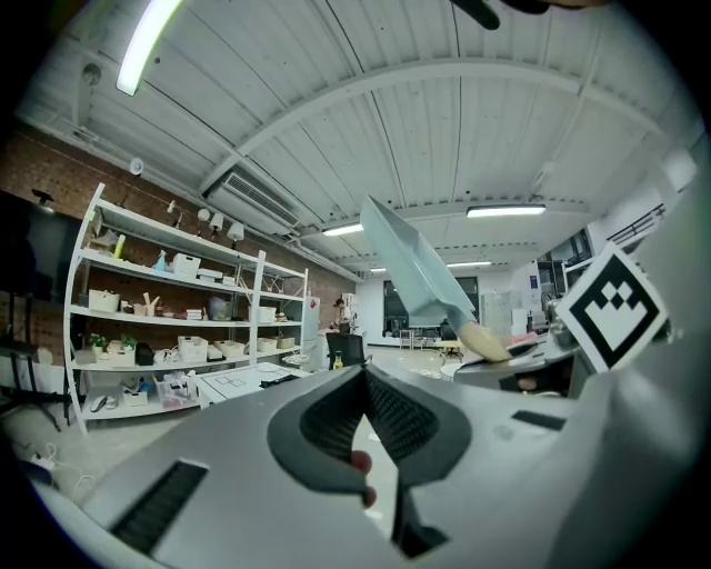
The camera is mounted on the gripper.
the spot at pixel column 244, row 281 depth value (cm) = 254
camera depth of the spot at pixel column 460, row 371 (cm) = 16
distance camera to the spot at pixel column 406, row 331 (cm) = 550
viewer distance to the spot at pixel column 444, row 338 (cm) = 445
